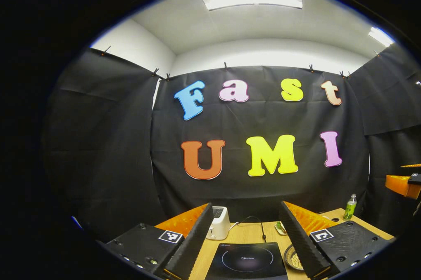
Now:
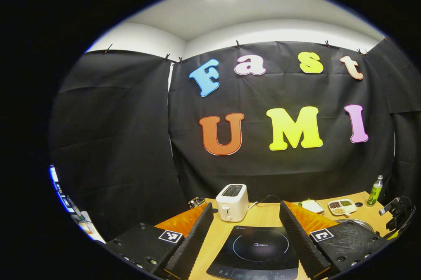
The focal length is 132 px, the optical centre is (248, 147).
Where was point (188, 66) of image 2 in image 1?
[174, 85]
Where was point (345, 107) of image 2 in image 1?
[321, 134]
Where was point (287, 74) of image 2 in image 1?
[268, 102]
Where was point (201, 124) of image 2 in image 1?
[183, 148]
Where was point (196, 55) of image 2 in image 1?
[183, 74]
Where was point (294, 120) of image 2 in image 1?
[272, 148]
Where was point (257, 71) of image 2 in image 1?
[240, 98]
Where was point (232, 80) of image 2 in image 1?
[215, 105]
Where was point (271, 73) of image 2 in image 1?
[253, 101]
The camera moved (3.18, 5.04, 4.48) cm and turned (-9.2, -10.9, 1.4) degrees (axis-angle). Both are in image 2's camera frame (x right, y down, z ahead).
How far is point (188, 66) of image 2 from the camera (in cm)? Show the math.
Match in image 1: (174, 85)
Lens distortion: too large to triangulate
Depth ≈ 78.4 cm
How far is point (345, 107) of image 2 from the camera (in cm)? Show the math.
Match in image 1: (321, 134)
Lens distortion: too large to triangulate
Depth ≈ 66.0 cm
